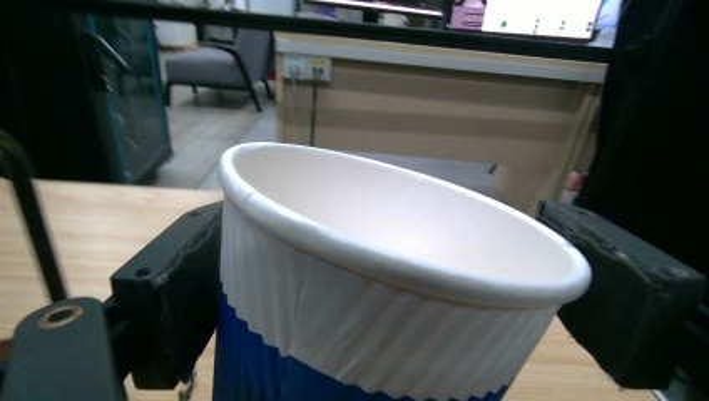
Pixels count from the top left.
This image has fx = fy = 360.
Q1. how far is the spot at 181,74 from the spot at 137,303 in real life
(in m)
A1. It comes to 3.39 m.

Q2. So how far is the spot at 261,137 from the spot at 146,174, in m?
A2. Roughly 0.89 m.

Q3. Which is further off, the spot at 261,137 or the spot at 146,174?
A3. It would be the spot at 261,137.

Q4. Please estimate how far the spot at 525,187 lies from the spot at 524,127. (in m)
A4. ~0.43 m

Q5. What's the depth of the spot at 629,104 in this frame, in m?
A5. I'd estimate 1.01 m.

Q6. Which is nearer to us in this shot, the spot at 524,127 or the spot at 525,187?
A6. I'd say the spot at 524,127.

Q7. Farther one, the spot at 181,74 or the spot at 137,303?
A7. The spot at 181,74 is more distant.

